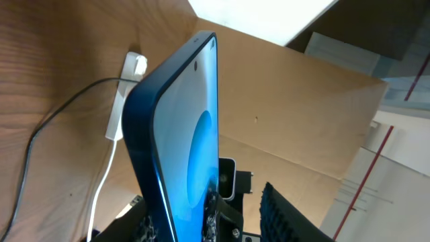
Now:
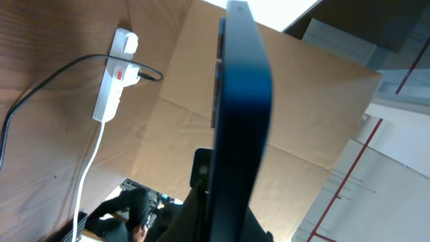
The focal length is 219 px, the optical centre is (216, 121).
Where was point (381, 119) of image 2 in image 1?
[392, 126]
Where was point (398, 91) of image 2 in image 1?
[407, 98]
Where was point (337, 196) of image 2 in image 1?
[352, 208]
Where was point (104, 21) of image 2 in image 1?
[116, 47]
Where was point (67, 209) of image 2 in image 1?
[81, 226]
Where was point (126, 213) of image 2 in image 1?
hidden
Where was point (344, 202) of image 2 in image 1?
[360, 214]
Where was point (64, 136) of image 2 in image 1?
[80, 155]
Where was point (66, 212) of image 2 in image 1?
[80, 229]
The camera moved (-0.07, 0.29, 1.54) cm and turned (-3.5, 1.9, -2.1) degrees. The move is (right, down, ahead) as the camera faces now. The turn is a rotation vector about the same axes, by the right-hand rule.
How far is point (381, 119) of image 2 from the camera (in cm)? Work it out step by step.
Same point in image 1: (392, 126)
Lens distortion: small
Corrected for the turn = (392, 126) rotated by (3.5, -1.9, 2.1) degrees = (380, 119)
Disparity in x = 380 - 381 = -1 px, too small to triangulate
Depth by eye ~ 268.9 cm
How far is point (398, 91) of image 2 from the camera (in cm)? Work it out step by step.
Same point in image 1: (407, 98)
Lens distortion: small
Corrected for the turn = (407, 98) rotated by (3.5, -1.9, 2.1) degrees = (397, 92)
Disparity in x = 397 - 398 = -1 px, too small to triangulate
Depth by eye ~ 264.9 cm
